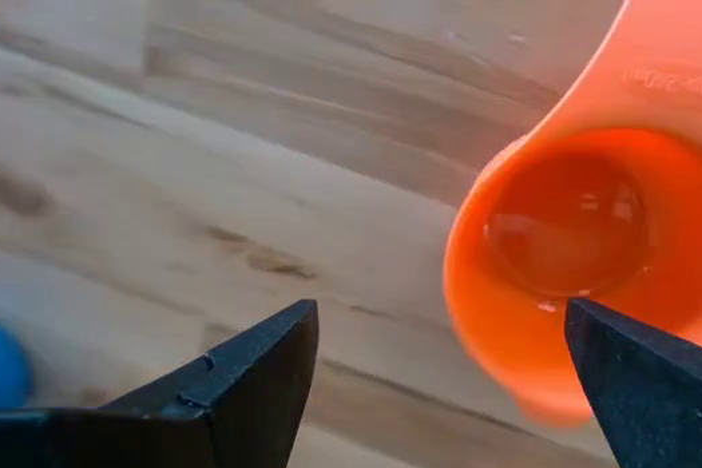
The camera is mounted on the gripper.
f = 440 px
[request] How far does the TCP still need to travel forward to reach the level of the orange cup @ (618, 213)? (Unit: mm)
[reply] Looks like 55 mm.
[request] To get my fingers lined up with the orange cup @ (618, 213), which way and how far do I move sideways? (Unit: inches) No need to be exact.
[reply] 3 in right or so.
